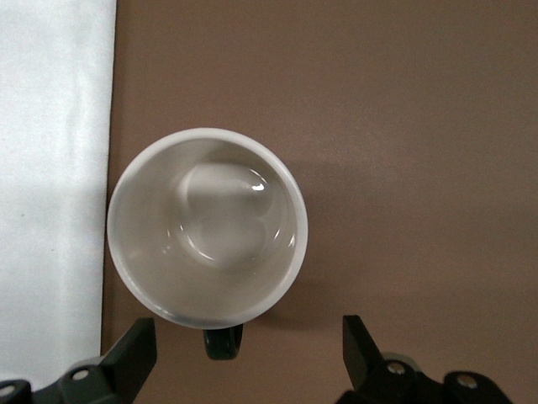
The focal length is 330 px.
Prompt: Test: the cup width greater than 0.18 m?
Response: nope

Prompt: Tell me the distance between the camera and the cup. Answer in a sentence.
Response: I'd say 0.238 m.

